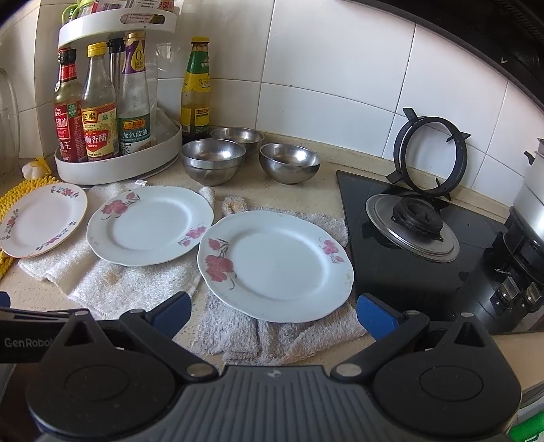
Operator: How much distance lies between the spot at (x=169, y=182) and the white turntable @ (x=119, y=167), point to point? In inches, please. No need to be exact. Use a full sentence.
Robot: distance from the spot at (x=169, y=182) to the white turntable @ (x=119, y=167) is roughly 4 inches
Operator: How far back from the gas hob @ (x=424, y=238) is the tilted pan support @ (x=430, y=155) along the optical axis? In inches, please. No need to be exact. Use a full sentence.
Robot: Along the depth axis, the tilted pan support @ (x=430, y=155) lies beyond the gas hob @ (x=424, y=238) by 7 inches.
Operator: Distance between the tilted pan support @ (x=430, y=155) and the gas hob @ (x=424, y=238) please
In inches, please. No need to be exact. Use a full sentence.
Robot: The 3D distance between the tilted pan support @ (x=430, y=155) and the gas hob @ (x=424, y=238) comes to 12 inches.
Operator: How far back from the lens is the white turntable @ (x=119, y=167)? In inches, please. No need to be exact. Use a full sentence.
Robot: The white turntable @ (x=119, y=167) sits 14 inches from the camera.
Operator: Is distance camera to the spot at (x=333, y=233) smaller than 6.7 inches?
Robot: no
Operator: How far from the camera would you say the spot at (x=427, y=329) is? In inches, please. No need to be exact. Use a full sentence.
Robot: The spot at (x=427, y=329) sits 3 inches from the camera.
